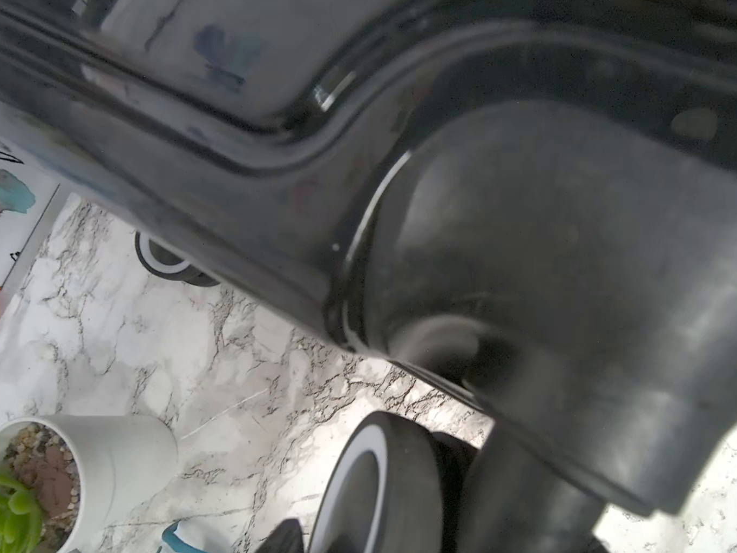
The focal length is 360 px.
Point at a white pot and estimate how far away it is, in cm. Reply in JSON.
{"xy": [122, 448], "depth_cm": 26.4}
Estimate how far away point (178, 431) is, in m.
0.317
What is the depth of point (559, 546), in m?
0.062
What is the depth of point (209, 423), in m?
0.313
